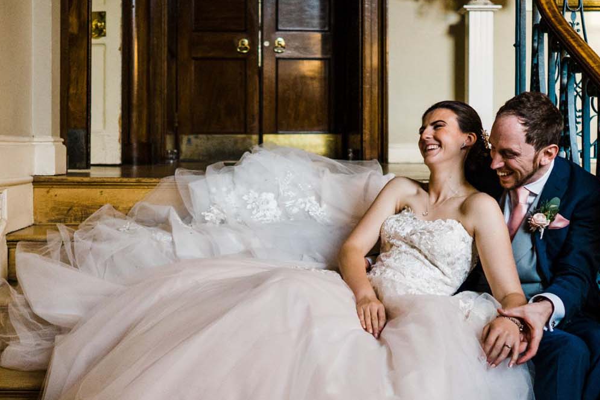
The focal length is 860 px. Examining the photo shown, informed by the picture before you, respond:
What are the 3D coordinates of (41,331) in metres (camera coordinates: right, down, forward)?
(-0.79, 0.41, 2.65)

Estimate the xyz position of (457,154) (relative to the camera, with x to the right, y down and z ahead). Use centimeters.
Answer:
(48, -14, 265)

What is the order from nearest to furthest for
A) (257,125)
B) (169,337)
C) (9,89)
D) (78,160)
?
(169,337) < (9,89) < (78,160) < (257,125)

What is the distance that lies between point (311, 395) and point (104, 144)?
447 cm

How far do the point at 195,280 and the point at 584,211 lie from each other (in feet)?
3.74

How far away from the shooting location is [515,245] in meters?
2.53

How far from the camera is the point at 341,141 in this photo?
6.95m

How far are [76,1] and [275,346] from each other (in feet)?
12.2

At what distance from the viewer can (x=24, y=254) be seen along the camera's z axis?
279 cm

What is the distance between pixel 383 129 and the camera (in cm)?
625

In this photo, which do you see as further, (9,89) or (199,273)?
(9,89)

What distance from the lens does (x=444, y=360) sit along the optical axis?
1947 mm

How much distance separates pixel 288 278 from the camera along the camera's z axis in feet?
7.16

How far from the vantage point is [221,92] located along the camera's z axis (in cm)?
708

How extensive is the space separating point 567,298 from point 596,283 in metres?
0.23

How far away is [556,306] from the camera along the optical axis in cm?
228

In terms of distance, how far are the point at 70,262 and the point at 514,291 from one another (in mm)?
1409

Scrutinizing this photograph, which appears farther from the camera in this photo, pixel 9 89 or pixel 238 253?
pixel 9 89

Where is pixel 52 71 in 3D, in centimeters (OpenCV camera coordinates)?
(-113, -58, 400)

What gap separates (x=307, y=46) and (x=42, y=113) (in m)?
3.43

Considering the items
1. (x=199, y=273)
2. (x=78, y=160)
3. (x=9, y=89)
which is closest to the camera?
(x=199, y=273)

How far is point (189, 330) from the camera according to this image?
81.9 inches

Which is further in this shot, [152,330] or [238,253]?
[238,253]
